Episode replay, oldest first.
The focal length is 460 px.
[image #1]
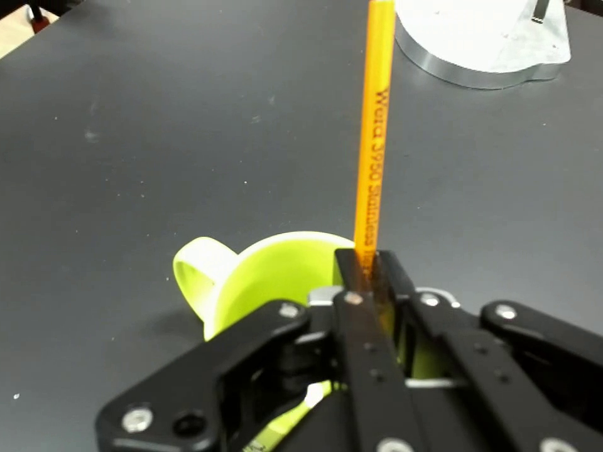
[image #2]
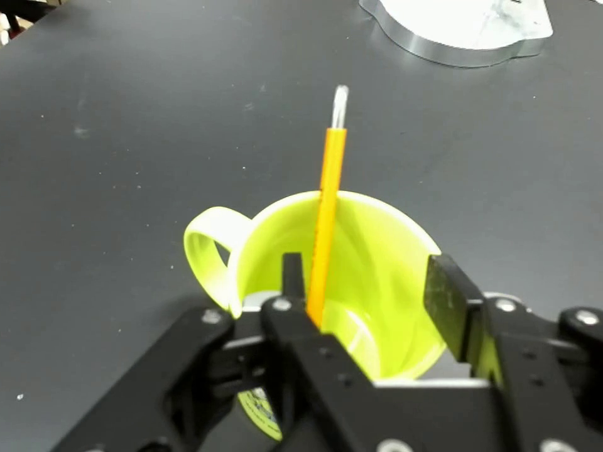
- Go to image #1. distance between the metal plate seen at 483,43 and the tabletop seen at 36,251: 419 mm
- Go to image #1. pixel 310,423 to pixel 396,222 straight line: 263 mm
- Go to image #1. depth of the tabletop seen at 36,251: 287 mm
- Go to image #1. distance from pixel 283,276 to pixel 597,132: 360 mm
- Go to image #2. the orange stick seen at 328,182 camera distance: 192 mm
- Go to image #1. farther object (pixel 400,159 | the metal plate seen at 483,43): the metal plate seen at 483,43
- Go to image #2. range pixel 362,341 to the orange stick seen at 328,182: 101 mm
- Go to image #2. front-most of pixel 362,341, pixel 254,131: pixel 362,341
